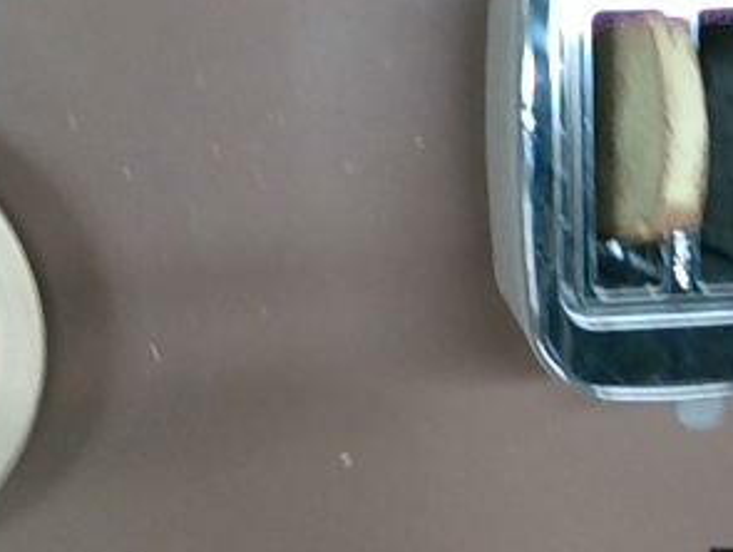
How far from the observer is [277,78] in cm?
61.6

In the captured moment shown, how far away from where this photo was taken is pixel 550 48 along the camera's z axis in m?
0.44

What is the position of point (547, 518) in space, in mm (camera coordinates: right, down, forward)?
(126, 166, 662)

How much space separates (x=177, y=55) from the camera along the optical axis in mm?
616

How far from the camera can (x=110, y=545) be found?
676mm

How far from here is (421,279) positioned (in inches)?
25.02

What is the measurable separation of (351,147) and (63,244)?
195 millimetres

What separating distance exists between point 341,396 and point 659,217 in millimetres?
286

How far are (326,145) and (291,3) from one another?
91 millimetres

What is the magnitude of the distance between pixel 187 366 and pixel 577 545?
29.2 centimetres

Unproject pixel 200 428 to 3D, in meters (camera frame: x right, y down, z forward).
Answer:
(-0.107, 0.100, 0.659)

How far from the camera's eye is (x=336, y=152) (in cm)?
62.3

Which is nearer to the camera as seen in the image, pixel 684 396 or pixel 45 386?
pixel 684 396

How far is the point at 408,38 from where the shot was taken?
0.61 metres

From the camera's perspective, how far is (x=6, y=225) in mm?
606

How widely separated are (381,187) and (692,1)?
25.2 cm

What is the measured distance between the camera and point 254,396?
25.73 inches

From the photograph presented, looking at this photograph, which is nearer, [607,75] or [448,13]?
[607,75]

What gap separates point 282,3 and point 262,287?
182 millimetres

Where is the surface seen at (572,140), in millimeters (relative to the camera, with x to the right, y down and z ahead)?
(98, -64, 444)

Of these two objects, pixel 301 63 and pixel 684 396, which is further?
pixel 301 63

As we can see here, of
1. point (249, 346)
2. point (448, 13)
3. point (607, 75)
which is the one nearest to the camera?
point (607, 75)

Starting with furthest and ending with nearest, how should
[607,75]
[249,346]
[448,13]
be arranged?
[249,346], [448,13], [607,75]
